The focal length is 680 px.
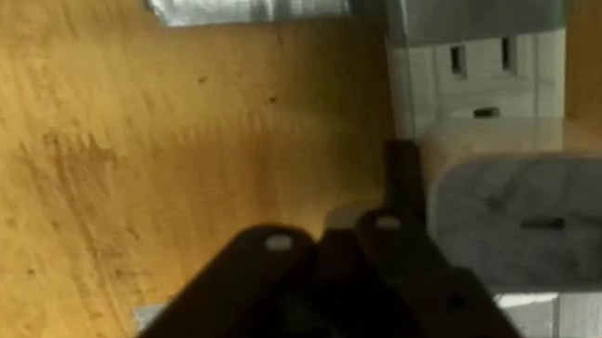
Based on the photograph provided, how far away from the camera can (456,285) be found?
0.317 ft

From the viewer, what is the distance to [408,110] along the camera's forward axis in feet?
0.564

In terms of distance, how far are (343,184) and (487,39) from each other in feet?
0.225

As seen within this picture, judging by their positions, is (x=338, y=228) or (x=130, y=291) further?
(x=130, y=291)

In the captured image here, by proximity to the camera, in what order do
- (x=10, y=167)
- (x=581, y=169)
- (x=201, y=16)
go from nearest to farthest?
(x=581, y=169) → (x=201, y=16) → (x=10, y=167)

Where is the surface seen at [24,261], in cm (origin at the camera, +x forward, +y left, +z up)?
(22.4, 8.3, -2.8)

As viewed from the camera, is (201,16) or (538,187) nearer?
(538,187)

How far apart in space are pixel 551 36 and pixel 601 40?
3.8 centimetres

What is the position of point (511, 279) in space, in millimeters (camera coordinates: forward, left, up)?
(136, -43, -23)

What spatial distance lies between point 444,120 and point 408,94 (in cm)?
1.1

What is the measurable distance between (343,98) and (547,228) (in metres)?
0.083

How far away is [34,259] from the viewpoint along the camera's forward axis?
8.80 inches

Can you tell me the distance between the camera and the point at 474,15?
15.9cm

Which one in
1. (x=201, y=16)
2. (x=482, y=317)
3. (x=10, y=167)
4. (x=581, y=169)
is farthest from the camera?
(x=10, y=167)

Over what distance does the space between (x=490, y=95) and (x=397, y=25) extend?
0.030 metres

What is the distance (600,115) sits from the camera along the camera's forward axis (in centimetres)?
20.0

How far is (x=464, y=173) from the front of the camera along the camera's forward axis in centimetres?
13.0

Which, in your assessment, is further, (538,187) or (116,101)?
(116,101)

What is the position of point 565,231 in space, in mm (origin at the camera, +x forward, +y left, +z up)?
(131, -53, -13)

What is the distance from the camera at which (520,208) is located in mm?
131

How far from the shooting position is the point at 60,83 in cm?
19.7

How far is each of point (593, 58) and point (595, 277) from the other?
84mm

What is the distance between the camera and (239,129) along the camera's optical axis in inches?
7.98
